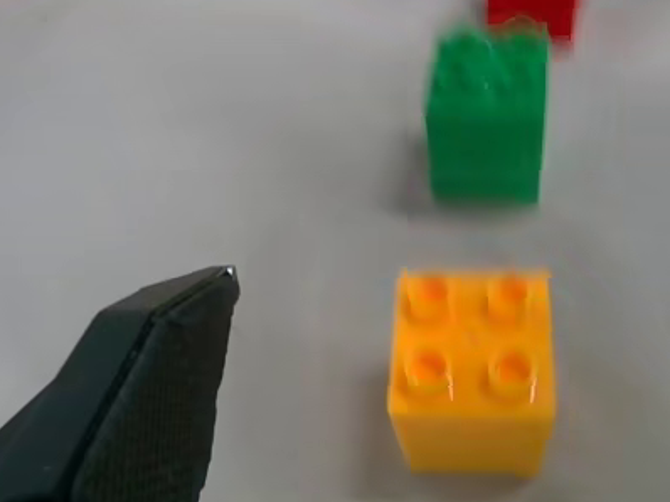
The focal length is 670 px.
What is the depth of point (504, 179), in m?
0.18
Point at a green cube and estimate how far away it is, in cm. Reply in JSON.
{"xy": [487, 78], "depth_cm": 16.7}
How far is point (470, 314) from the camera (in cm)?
12.7
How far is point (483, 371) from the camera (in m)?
0.12
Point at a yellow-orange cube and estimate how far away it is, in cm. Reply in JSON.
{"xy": [472, 395], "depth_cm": 12.1}
